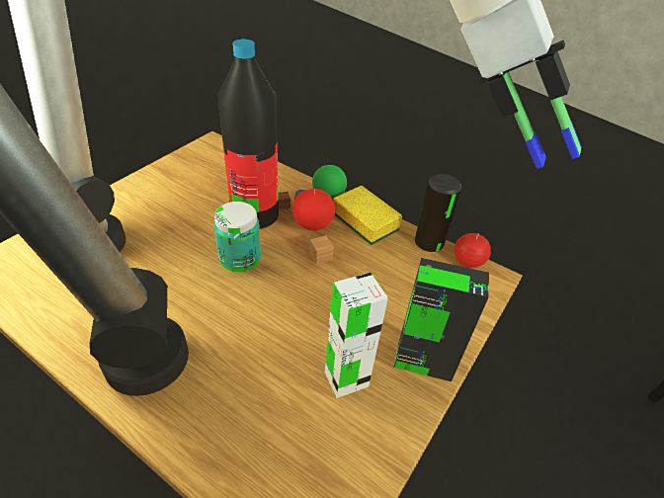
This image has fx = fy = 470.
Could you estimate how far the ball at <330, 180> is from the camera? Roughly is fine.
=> 35 in.
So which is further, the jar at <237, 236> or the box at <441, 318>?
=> The jar.
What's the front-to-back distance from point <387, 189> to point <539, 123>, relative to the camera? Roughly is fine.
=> 21 in.
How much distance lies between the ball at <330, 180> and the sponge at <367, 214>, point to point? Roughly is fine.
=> 4 in.
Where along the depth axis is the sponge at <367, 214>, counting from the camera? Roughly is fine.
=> 33 in.
